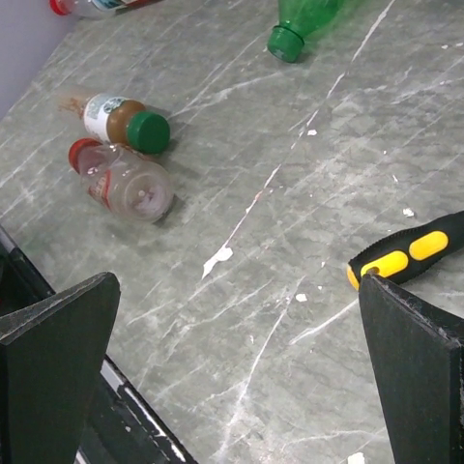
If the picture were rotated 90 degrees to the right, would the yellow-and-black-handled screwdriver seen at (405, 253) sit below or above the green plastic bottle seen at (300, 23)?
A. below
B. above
A.
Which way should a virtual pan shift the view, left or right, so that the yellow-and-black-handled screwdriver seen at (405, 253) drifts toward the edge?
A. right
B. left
B.
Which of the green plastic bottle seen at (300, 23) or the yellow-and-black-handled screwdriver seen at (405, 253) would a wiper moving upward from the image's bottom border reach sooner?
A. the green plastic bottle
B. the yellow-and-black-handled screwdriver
B.
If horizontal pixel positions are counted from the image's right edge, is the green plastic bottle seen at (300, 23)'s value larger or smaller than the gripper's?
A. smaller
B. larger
A.
